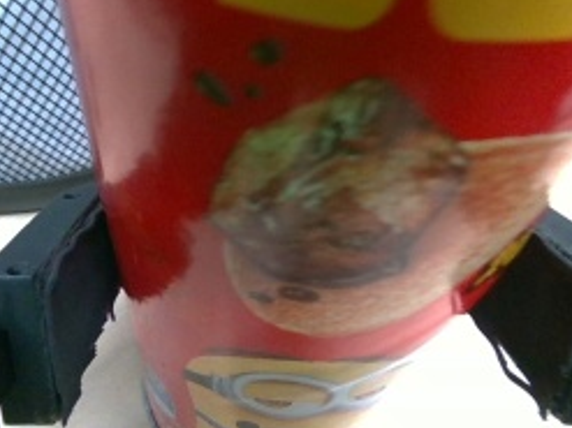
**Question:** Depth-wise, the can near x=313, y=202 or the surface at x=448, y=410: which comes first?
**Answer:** the can near x=313, y=202

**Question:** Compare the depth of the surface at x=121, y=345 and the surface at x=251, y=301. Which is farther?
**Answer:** the surface at x=121, y=345

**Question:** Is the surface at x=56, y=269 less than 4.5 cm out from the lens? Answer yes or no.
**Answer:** no

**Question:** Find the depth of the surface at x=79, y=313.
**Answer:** around 7.7 cm

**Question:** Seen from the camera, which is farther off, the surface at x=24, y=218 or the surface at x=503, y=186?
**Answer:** the surface at x=24, y=218

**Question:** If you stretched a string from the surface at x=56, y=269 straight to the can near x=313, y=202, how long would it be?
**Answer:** around 4.2 cm

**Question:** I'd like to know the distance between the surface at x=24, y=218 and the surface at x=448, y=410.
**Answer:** around 15.3 cm

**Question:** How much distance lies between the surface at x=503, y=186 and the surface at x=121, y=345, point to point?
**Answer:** around 13.1 cm

